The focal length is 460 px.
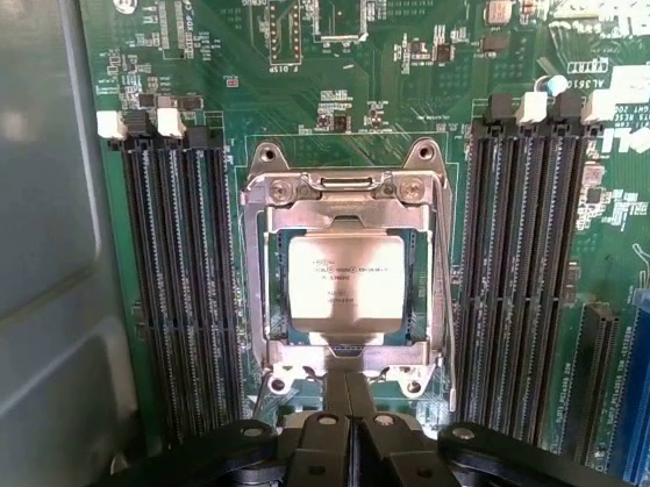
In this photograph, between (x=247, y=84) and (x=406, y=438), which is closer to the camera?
(x=406, y=438)

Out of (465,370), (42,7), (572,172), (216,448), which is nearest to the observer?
(216,448)

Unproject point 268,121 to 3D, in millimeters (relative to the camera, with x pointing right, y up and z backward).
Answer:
(-20, 43, -162)

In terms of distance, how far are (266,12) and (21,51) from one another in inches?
2.97

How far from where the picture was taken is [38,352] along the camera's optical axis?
135mm

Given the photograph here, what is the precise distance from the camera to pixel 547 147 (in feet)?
0.513

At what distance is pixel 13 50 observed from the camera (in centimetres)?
12.6

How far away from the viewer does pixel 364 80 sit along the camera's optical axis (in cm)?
15.8

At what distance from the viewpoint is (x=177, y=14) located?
6.05 inches

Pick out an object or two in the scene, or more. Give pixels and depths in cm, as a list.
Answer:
- closed cover (342,190): 16.2 cm

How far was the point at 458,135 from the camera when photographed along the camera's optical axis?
161 millimetres

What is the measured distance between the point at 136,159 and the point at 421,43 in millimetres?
106

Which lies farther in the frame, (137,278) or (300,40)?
(137,278)

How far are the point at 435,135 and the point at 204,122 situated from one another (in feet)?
0.268

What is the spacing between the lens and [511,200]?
6.42 inches

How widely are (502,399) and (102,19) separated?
205 mm

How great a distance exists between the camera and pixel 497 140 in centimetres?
15.7

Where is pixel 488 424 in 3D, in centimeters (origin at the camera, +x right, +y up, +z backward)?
(6.7, -7.5, -18.8)
